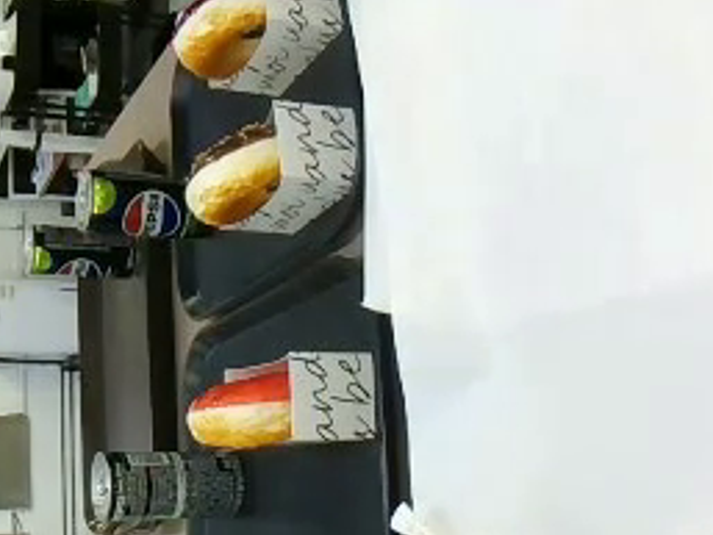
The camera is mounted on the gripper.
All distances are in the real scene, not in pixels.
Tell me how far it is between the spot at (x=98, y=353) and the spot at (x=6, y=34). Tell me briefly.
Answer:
Somewhere around 155.2 cm.
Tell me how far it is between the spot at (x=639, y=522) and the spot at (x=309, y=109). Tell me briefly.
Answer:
Somewhere around 33.2 cm.
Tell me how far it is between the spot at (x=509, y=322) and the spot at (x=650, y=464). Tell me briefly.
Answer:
Somewhere around 10.6 cm.
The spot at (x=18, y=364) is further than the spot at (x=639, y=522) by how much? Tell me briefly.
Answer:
Around 305.6 cm, I think.
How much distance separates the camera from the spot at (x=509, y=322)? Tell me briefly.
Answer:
46.2 cm or so.
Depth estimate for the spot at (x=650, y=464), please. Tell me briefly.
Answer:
It's about 38.2 cm away.
